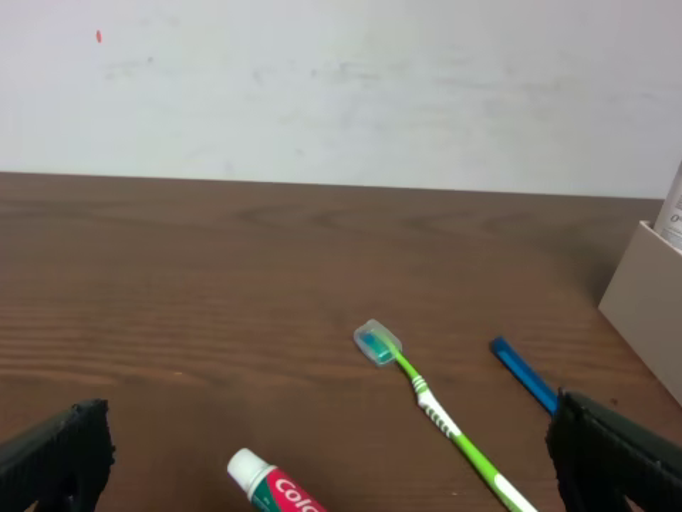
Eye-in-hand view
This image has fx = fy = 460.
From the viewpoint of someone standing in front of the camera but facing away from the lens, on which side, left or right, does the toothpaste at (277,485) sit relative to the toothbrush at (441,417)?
Left.
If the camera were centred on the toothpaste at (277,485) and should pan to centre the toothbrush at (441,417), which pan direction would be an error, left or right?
Left.
